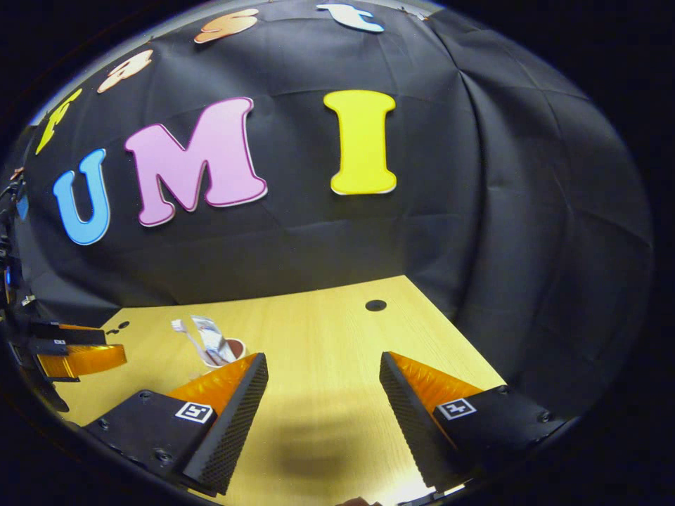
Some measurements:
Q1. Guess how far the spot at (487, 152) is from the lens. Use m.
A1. 0.454 metres

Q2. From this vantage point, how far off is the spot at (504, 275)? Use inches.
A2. 19.4 inches

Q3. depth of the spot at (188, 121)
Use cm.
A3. 36.6 centimetres

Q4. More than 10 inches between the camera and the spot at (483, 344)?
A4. yes

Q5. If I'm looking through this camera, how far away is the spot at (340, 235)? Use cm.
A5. 57.7 centimetres

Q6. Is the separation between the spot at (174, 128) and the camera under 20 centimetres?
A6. no

